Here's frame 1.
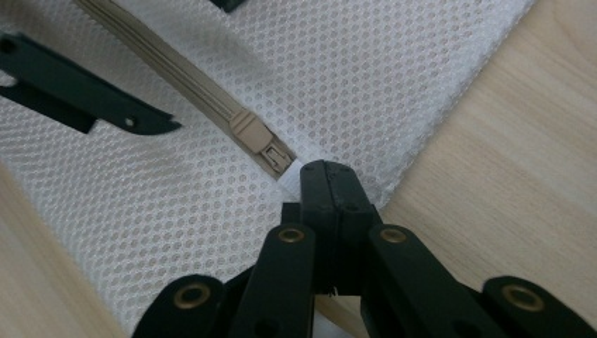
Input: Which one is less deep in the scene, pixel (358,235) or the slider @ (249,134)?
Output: pixel (358,235)
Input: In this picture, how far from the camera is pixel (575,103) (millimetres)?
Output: around 110 millimetres
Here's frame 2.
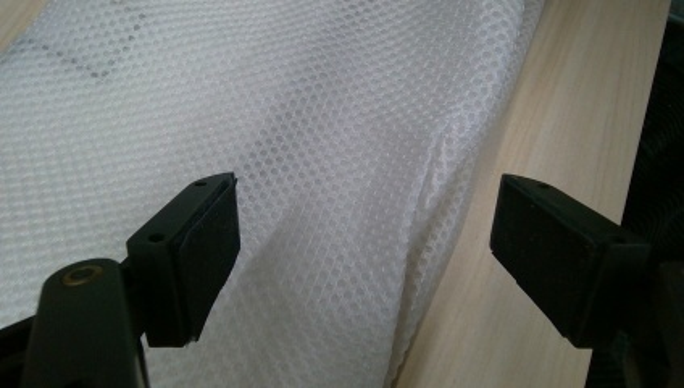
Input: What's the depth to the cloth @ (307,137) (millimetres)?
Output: around 144 millimetres
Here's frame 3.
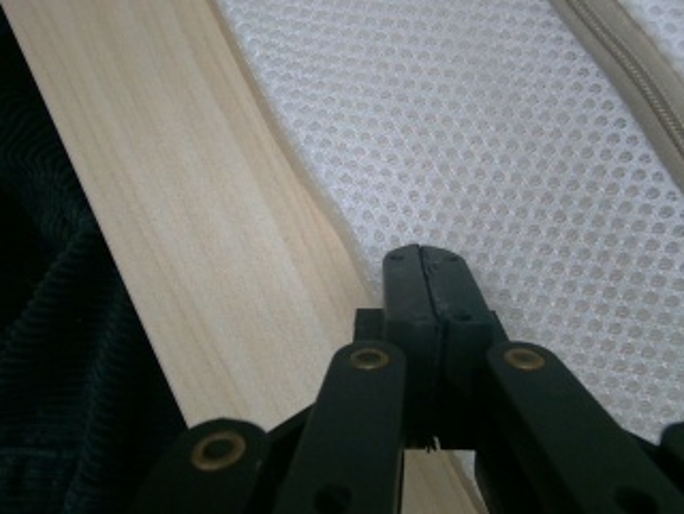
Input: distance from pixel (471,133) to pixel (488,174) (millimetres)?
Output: around 11 millimetres
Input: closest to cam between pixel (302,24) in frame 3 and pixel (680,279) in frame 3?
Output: pixel (680,279) in frame 3
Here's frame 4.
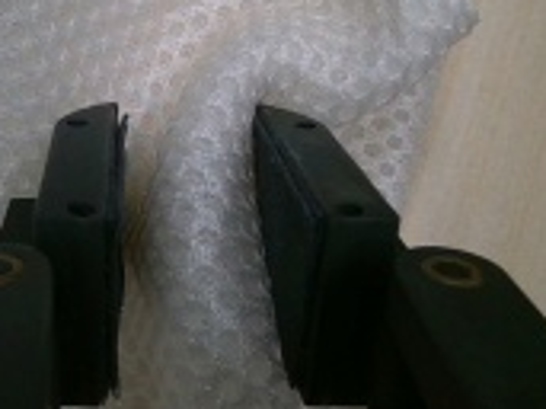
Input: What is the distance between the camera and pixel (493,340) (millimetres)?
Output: around 66 millimetres
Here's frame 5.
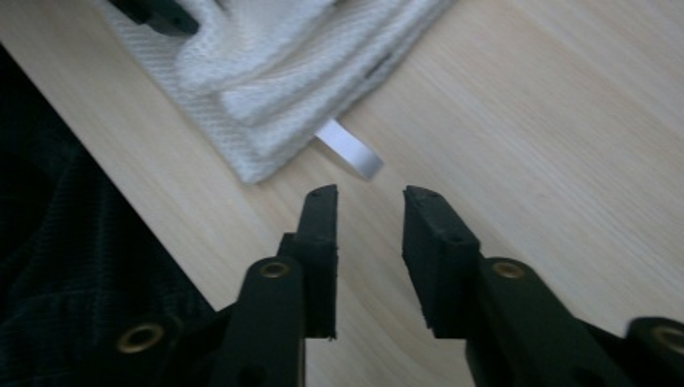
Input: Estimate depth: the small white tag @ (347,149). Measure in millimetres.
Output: around 152 millimetres
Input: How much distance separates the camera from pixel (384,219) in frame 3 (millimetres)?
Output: around 114 millimetres
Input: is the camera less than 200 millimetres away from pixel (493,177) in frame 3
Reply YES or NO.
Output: YES
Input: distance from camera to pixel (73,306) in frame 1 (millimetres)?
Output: around 119 millimetres
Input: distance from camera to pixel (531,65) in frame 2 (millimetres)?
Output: around 162 millimetres
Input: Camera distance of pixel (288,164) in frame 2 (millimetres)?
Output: around 141 millimetres
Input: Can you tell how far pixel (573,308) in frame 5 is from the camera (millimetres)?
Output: around 136 millimetres
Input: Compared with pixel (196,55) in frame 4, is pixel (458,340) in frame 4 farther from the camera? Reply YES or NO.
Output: NO
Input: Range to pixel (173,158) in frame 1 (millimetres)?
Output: around 125 millimetres
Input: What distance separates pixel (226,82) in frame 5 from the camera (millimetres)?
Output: around 153 millimetres
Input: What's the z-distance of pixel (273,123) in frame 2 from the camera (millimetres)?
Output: around 146 millimetres
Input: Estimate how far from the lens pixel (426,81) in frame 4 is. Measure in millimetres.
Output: around 127 millimetres
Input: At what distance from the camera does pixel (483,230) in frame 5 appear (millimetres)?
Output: around 144 millimetres
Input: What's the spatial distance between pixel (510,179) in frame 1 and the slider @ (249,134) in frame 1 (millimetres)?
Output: around 97 millimetres
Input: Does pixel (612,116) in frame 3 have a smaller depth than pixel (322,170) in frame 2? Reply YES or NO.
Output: YES
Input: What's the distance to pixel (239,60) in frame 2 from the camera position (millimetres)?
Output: around 153 millimetres
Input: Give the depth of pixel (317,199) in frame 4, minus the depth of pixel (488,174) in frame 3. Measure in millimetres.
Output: -31 millimetres
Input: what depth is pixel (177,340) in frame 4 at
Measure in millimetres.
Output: around 87 millimetres
